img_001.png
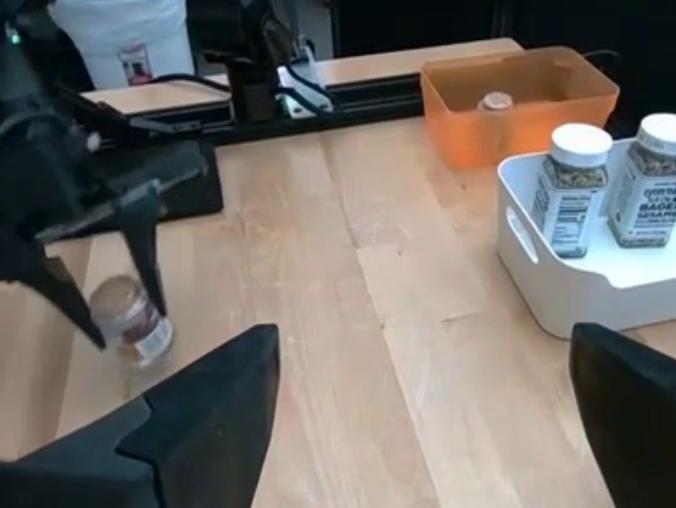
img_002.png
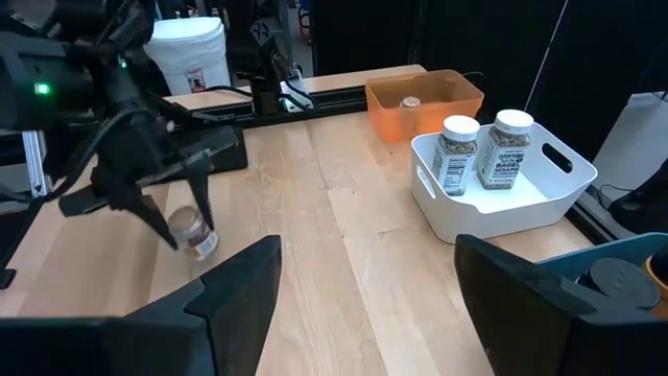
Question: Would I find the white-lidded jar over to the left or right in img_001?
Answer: right

